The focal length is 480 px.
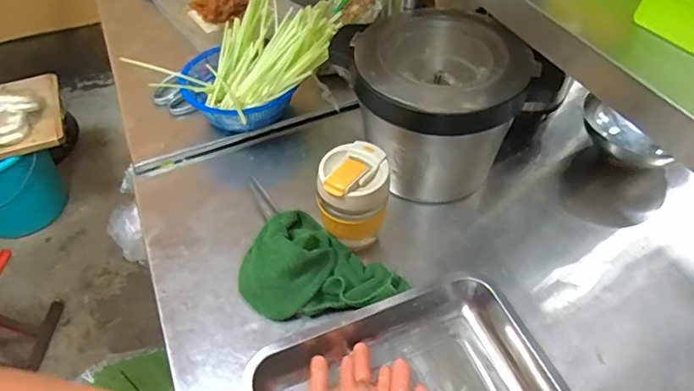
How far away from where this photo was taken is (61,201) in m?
1.616

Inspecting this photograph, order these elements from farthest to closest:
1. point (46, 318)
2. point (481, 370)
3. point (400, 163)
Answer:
point (46, 318)
point (400, 163)
point (481, 370)

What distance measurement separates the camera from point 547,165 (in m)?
0.775

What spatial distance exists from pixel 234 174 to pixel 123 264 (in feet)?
3.220

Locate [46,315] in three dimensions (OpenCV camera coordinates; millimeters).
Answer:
(-869, 347, 1403)

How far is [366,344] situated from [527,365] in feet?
0.572

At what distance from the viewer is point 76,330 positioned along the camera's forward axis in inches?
53.98

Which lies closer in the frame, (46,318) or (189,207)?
(189,207)

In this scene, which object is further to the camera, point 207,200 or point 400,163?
point 207,200

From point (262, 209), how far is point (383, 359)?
0.857 ft

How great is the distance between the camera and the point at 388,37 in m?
0.641

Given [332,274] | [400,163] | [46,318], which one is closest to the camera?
[332,274]

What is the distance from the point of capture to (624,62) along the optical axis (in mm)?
581

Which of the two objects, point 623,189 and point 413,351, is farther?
point 623,189

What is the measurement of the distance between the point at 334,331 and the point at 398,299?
76 millimetres

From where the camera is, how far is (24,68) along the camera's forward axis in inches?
79.92

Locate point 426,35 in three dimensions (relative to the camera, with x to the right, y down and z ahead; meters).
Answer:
(0.106, -0.216, 0.652)

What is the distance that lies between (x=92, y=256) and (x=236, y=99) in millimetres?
1074

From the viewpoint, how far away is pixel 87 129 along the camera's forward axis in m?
2.013

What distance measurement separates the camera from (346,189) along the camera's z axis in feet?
1.725

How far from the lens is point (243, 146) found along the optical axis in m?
0.758

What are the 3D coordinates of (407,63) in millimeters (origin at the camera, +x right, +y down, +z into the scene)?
(83, -182, 668)

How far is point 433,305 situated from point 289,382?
0.177 meters
